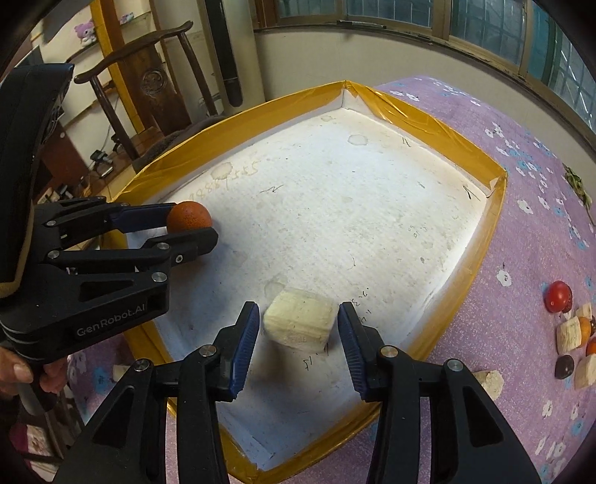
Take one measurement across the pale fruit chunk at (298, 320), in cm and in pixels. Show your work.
Physical span ≈ 3.0 cm
Opposite edges: (291, 348), (306, 291)
Span in pixels = √((306 - 291)² + (348 - 291)²) = 59 px
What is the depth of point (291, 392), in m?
0.11
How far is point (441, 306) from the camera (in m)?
0.11
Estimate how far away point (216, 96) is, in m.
1.50
